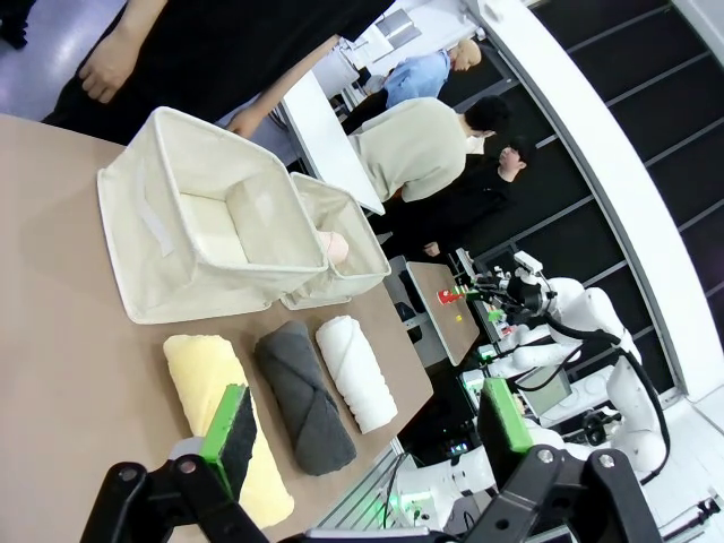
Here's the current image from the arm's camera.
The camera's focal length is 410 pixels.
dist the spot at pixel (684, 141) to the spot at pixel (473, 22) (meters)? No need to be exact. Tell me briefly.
Between the spot at pixel (684, 141) and the spot at pixel (473, 22), the distance is 2.60m.
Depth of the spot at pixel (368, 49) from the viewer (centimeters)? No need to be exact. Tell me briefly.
Looking through the camera, the spot at pixel (368, 49) is about 377cm away.
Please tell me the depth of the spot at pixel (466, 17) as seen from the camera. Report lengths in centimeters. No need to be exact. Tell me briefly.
The spot at pixel (466, 17) lies at roughly 374cm from the camera.
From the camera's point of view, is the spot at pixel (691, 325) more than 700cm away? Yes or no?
no
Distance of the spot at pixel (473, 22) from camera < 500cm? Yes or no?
yes
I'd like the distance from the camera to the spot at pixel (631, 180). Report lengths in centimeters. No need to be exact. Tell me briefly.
The depth of the spot at pixel (631, 180) is 344cm.
